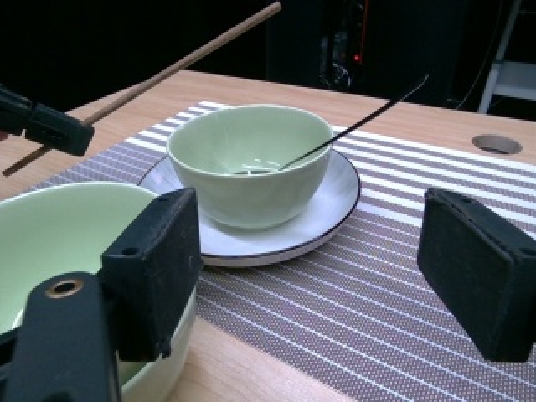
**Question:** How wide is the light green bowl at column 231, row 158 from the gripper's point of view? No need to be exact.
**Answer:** 4 in, roughly.

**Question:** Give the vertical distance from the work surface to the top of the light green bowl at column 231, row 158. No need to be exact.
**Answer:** Its top is 3 in up.

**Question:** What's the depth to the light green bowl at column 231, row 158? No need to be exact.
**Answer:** Somewhere near 13 in.

